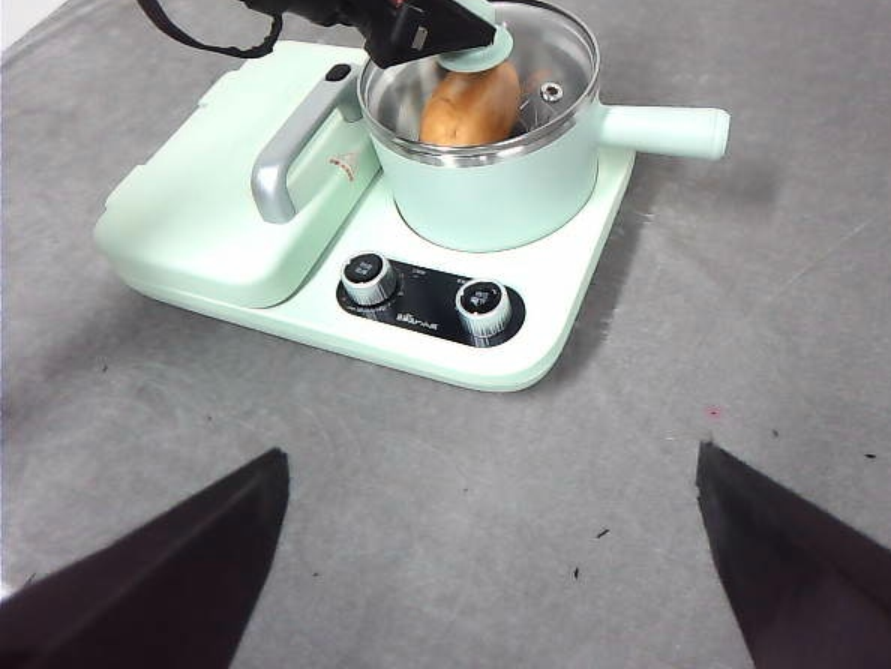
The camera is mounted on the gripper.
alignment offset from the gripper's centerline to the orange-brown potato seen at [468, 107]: Left: 1.5 centimetres, up: 3.5 centimetres.
